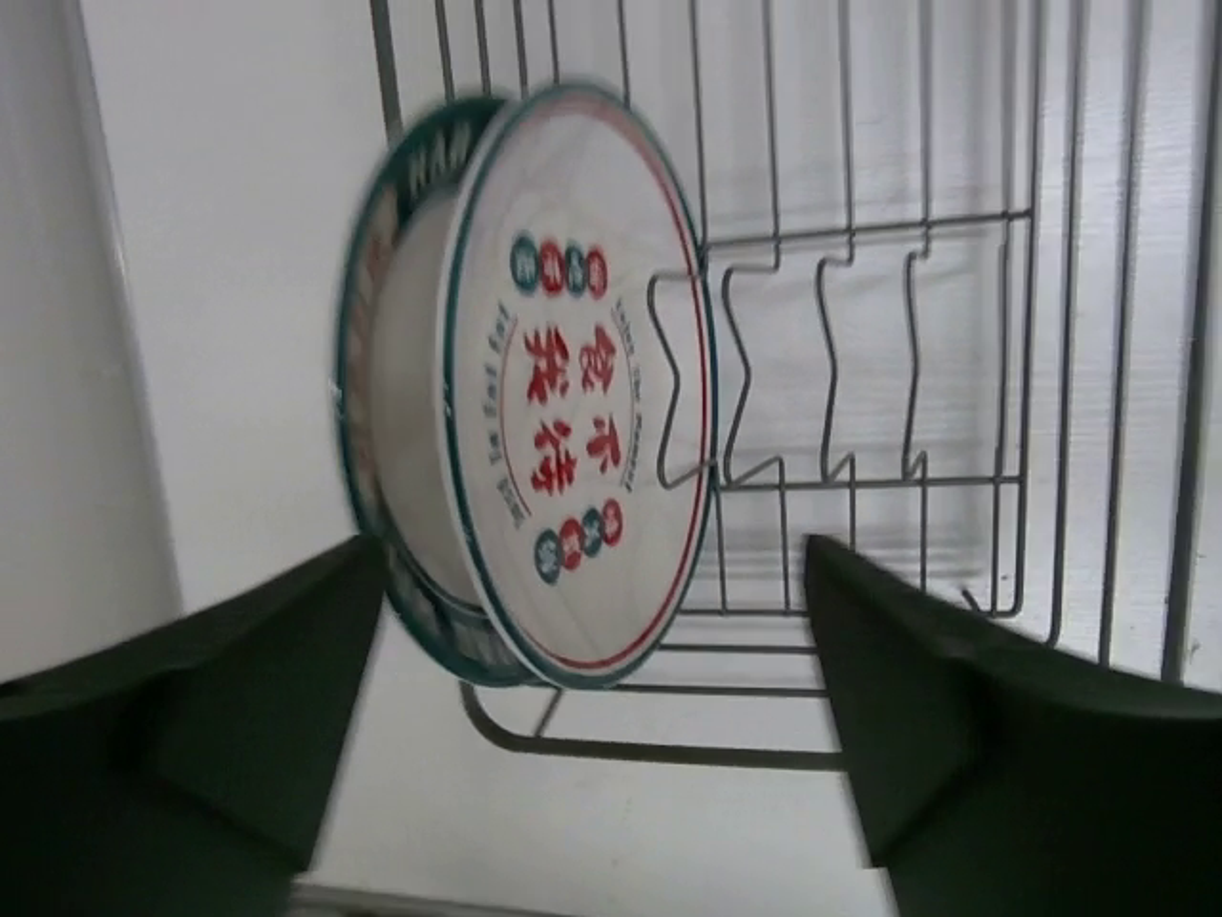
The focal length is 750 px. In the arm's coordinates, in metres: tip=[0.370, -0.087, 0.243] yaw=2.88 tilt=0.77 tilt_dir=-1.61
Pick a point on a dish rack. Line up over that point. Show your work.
Dish rack: at (951, 195)
Spot straight below the gripper: (694, 440)
Offset right in the picture ~ 0.110 m
Offset up in the picture ~ 0.107 m
Picture right, in the arm's axes = (cos(yaw), sin(yaw)) = (cos(2.88), sin(2.88)) = (-0.966, 0.259)
Picture up, in the arm's axes = (-sin(yaw), cos(yaw)) = (-0.259, -0.966)
Move = offset right * picture right + offset up * picture up = 0.110 * (-0.966, 0.259) + 0.107 * (-0.259, -0.966) = (-0.134, -0.075) m
Goal = tip + move = (0.370, -0.087) + (-0.134, -0.075) = (0.236, -0.162) m
Distance to move = sqrt((-0.134)**2 + (-0.075)**2) = 0.154 m
Lined up to begin with (within 0.02 m)? 0.154 >= 0.02, so no
